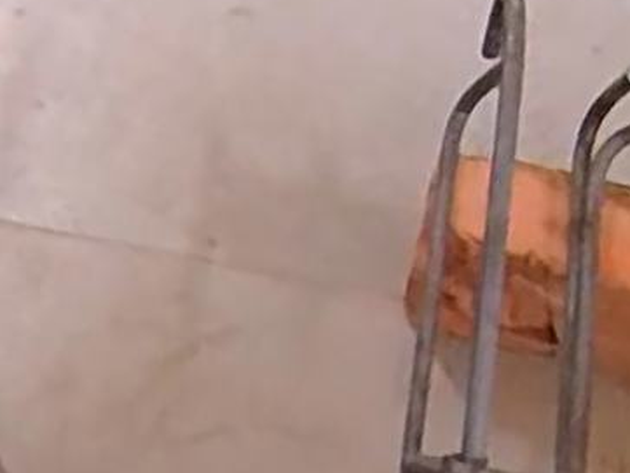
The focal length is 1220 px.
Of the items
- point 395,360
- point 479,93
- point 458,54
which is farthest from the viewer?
point 458,54

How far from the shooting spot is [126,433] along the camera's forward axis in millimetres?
563

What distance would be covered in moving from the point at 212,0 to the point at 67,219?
0.143 m

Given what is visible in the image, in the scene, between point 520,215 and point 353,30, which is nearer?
point 520,215

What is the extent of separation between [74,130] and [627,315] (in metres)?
0.292

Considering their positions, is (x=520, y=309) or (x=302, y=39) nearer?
(x=520, y=309)

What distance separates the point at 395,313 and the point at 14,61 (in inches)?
9.32

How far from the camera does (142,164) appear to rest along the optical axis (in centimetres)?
61.8

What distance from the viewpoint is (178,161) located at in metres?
0.618

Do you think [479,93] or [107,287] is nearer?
[479,93]

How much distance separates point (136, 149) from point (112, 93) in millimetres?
35

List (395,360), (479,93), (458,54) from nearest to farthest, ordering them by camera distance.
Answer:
(479,93)
(395,360)
(458,54)

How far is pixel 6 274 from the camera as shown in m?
0.594

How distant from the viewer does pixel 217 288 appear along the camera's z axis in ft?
1.955

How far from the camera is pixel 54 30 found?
0.646 m

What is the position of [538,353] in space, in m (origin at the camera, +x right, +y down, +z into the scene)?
(0.106, 0.055, 0.574)

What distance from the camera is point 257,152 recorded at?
2.043ft

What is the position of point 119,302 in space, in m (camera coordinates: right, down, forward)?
(-0.094, 0.032, 0.593)

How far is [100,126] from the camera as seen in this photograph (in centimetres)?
62.7

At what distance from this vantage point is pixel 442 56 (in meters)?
0.644

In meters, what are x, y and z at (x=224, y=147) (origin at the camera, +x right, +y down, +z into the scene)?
(-0.046, -0.045, 0.622)

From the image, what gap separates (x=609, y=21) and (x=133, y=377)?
0.314 m

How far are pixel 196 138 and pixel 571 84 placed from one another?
201 millimetres
